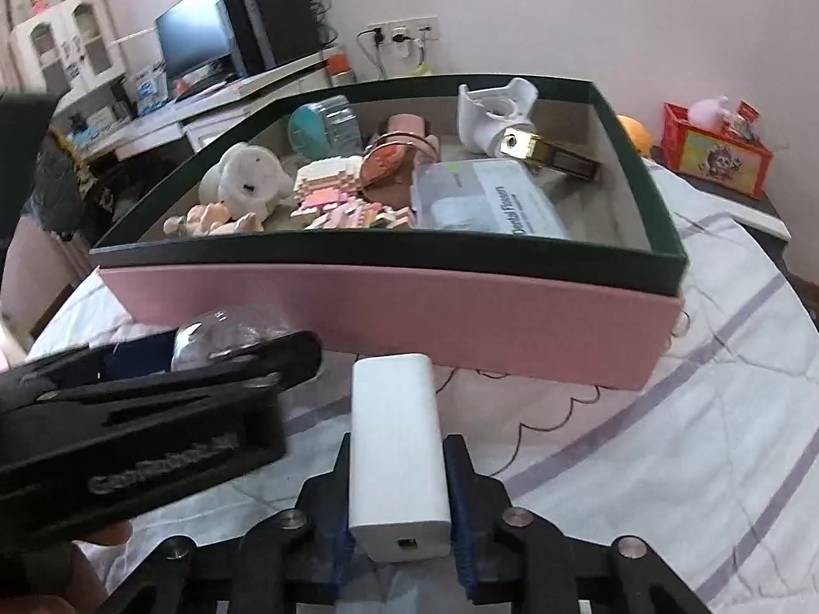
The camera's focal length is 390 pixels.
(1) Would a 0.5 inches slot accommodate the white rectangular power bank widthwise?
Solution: No
